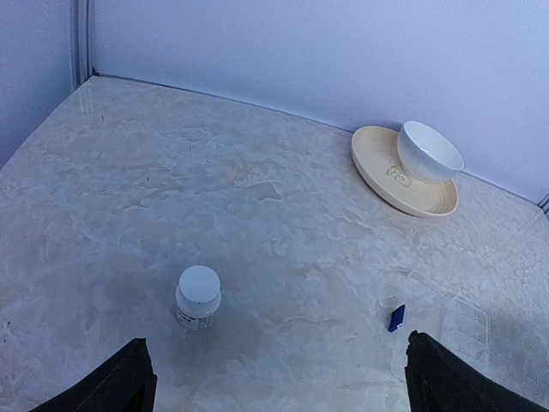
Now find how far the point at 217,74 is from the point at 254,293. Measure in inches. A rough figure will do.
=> Roughly 15 inches.
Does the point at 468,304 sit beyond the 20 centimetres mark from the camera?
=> Yes.
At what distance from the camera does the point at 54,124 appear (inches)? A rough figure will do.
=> Roughly 13 inches.
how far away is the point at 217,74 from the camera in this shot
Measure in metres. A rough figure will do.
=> Roughly 0.48 metres.
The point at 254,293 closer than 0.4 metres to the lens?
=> Yes.
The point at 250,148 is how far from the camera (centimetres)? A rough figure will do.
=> Roughly 40 centimetres.
